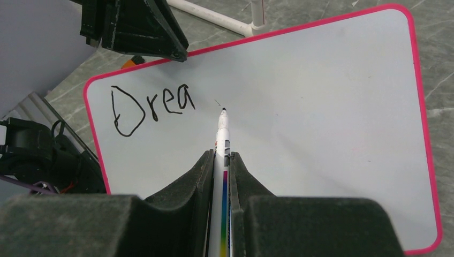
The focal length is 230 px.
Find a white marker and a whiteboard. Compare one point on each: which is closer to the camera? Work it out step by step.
White marker: pixel (219, 229), depth ≈ 10.1 cm
Whiteboard: pixel (314, 83), depth ≈ 24.2 cm
Depths: 10.1 < 24.2
Answer: white marker
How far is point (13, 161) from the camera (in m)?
0.34
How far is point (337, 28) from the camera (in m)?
0.23
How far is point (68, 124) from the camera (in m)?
0.54
